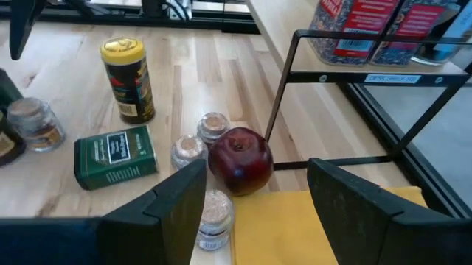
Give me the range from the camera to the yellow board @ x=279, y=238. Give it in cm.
Approximately 24.5 cm.

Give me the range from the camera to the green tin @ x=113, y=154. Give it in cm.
Approximately 26.1 cm.

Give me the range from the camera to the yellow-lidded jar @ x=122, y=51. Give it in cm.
Approximately 26.7 cm.

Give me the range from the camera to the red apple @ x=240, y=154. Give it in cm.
Approximately 23.3 cm.

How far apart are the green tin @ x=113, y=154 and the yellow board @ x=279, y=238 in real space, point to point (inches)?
~7.8 in

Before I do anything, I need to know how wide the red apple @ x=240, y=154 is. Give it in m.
I'd estimate 0.067 m.

